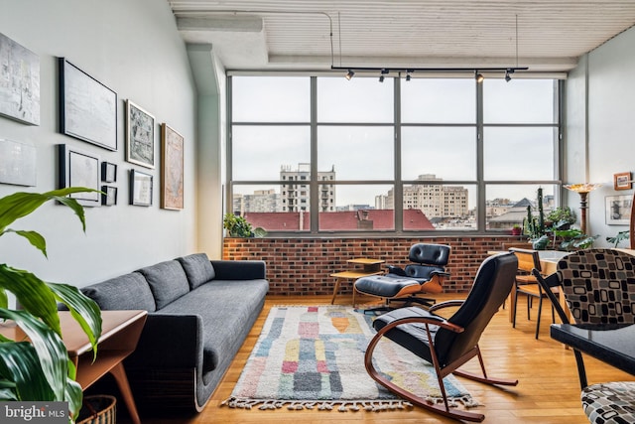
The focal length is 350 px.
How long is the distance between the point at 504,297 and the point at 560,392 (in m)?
0.73

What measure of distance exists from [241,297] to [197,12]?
3.31 m

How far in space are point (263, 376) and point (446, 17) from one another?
4.43m

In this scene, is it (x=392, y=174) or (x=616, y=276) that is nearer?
(x=616, y=276)

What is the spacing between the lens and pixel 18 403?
0.82 m

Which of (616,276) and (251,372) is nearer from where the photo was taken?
(616,276)

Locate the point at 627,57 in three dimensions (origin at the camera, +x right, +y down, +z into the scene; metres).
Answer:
(3.96, -1.98, 4.52)

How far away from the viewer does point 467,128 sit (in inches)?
218

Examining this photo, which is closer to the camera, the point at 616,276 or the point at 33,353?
the point at 33,353

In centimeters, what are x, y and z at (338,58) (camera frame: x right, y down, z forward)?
(31, -225, 517)

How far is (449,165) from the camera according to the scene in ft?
18.1

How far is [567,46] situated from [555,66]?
353 mm

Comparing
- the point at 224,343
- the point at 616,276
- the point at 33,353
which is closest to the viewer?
the point at 33,353

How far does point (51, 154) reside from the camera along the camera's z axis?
6.81ft

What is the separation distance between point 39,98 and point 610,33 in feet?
20.7

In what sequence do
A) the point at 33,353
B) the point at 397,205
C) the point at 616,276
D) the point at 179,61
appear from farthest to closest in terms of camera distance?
the point at 397,205 > the point at 179,61 > the point at 616,276 > the point at 33,353

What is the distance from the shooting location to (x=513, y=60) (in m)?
5.26

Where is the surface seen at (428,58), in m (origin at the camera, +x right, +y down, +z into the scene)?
(1.63, -2.26, 5.20)

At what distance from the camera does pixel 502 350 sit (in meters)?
3.01

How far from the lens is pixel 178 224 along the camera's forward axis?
4113 millimetres

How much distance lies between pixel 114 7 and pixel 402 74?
153 inches

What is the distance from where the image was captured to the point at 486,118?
5.56m

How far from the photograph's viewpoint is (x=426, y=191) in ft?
18.1
